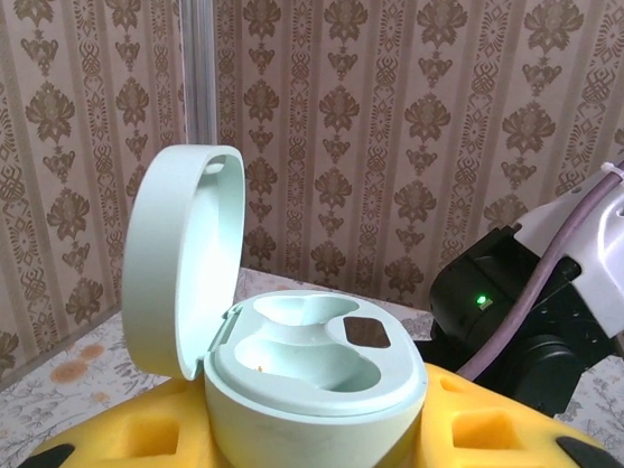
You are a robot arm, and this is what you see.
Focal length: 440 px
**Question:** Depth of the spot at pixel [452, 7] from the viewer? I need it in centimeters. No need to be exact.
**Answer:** 60 centimeters

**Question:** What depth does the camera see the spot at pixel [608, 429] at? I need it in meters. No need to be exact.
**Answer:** 0.49 meters

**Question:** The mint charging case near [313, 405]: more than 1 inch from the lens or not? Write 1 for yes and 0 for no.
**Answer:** 1

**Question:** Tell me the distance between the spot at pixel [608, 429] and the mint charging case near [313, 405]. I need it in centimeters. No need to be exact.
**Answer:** 58 centimeters

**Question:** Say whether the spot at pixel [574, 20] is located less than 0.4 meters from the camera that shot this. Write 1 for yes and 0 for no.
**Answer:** 0

